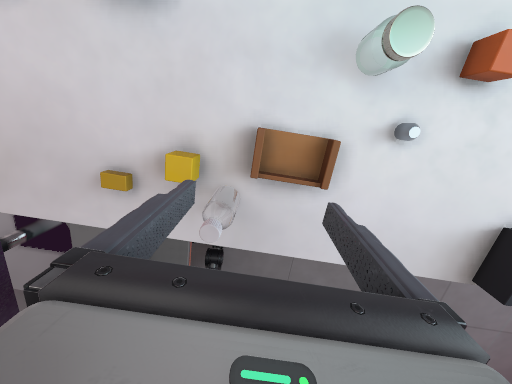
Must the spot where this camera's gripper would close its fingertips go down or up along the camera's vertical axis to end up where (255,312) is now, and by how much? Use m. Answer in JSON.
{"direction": "down", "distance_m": 0.025}

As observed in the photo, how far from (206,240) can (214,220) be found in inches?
1.02

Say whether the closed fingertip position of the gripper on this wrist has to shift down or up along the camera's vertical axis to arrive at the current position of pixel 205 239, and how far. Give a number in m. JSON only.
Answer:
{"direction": "down", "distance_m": 0.047}

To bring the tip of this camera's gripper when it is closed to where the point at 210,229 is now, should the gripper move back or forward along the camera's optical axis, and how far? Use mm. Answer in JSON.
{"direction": "forward", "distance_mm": 45}

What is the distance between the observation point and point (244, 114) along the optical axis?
1.091 ft

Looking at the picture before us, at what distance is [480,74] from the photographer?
281 mm

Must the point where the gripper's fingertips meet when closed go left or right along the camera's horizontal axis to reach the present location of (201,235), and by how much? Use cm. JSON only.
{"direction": "left", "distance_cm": 7.1}

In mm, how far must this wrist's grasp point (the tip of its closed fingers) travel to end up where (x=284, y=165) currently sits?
156

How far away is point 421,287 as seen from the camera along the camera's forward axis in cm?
10.2

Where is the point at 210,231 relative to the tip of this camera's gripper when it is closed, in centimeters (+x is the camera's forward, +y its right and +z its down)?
(4.6, -5.9, 3.7)

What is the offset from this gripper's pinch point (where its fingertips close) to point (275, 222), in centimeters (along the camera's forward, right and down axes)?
(18.3, 3.2, 4.6)

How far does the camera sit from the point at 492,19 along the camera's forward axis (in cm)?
28.4

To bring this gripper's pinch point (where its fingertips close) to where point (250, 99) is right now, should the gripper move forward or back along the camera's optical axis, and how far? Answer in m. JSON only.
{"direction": "forward", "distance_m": 0.117}

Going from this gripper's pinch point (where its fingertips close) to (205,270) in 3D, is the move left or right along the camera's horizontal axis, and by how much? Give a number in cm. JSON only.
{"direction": "left", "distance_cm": 2.2}

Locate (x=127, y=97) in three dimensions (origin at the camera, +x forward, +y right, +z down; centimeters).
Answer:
(33.0, -20.1, -14.8)

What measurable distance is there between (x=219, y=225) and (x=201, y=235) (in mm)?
24

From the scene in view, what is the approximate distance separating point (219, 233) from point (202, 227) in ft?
0.070

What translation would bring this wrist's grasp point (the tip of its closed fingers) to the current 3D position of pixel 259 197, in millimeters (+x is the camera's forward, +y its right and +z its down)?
(168, 2, -1)

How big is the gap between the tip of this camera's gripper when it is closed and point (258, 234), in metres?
0.204

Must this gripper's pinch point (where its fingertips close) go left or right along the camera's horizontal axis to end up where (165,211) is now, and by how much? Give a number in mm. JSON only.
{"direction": "left", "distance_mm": 64}
